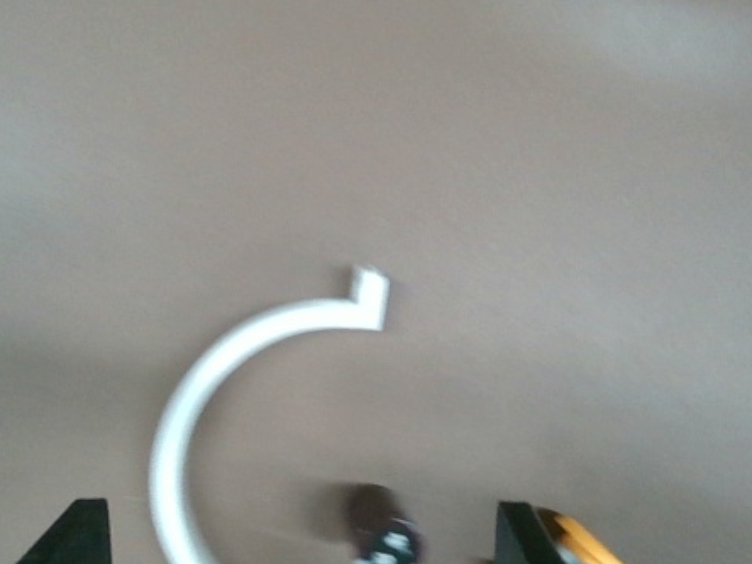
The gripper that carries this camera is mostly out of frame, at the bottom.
**Horizontal alignment with the capacitor at (385, 539) requires moving which way, left or right?**
Right for the capacitor at (385, 539).

**What is the distance between the camera and the capacitor at (385, 539)? [mm]**
Estimated at 282mm.

